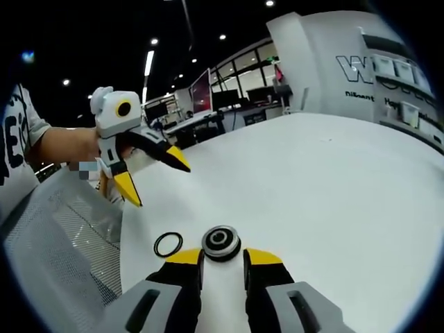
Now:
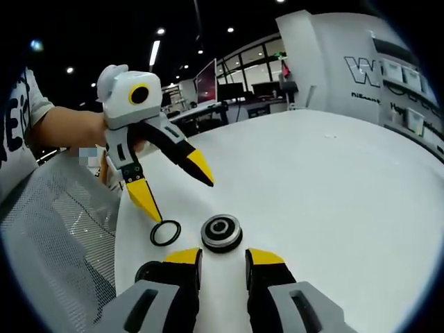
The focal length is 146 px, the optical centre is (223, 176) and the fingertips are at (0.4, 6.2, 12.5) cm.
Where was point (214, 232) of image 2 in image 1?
[214, 242]
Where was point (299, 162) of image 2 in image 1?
[294, 168]
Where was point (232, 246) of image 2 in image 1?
[231, 255]
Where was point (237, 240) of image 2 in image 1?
[236, 249]
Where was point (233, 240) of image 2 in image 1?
[232, 249]
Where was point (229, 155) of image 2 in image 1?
[226, 164]
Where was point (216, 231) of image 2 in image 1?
[215, 241]
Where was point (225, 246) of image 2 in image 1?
[224, 255]
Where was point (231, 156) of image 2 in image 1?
[227, 166]
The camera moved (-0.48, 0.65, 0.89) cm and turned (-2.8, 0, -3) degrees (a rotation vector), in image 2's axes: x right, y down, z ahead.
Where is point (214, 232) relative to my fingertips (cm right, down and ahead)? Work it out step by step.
In image 1: (214, 242)
Lens distortion: small
With the camera's turn undone = (214, 242) rotated by (2.8, 0, 3) degrees = (211, 233)
Parallax in x = 211 - 214 = -3 px, too small to triangulate
Depth ≈ 13.9 cm
Right of the camera ≈ -0.9 cm
Down from the camera ≈ 5.6 cm
Offset = (right, down, depth) - fingertips = (-0.9, 5.6, 13.9) - (0.4, 6.2, 12.5) = (-1.3, -0.6, 1.4) cm
Would the fingertips close on that exact spot? maybe
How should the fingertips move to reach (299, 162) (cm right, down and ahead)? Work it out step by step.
In image 1: (294, 168)
Lens distortion: small
With the camera's turn undone = (294, 168) rotated by (2.8, 0, 3) degrees = (295, 165)
Parallax in x = 295 - 299 = -4 px, too small to triangulate
Depth ≈ 26.0 cm
Right of the camera ≈ 15.0 cm
Down from the camera ≈ -2.7 cm
Offset = (right, down, depth) - fingertips = (15.0, -2.7, 26.0) - (0.4, 6.2, 12.5) = (14.6, -8.9, 13.5) cm
Would the fingertips close on that exact spot? no
